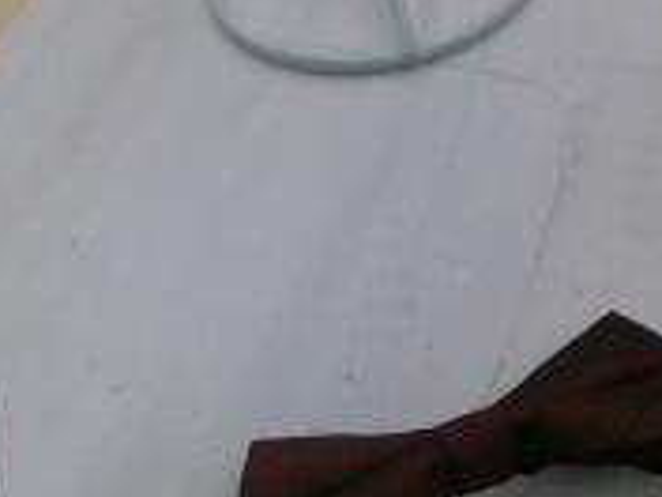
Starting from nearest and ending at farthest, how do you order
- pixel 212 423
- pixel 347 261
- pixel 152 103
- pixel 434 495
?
pixel 434 495, pixel 212 423, pixel 347 261, pixel 152 103

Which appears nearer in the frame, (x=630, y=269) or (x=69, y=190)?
(x=630, y=269)

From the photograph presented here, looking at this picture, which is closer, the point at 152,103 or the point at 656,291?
the point at 656,291

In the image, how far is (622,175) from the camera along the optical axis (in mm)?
262

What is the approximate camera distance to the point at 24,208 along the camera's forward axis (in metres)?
0.290

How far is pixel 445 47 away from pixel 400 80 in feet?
0.067

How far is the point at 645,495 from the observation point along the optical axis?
0.668ft

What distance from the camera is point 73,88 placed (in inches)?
12.73

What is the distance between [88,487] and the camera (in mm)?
225

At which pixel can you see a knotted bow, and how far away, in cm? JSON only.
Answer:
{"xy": [487, 449], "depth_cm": 18.8}

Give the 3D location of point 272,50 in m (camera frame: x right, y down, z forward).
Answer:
(-0.022, -0.074, 0.312)

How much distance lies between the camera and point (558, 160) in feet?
0.883

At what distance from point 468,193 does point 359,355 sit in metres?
0.067

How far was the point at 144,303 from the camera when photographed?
0.851ft

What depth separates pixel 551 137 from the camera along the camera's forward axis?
0.275 meters

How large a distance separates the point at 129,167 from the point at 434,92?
0.367ft

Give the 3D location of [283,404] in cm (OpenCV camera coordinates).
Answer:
(-1.4, 4.5, 23.2)

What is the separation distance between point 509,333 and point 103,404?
0.122 meters
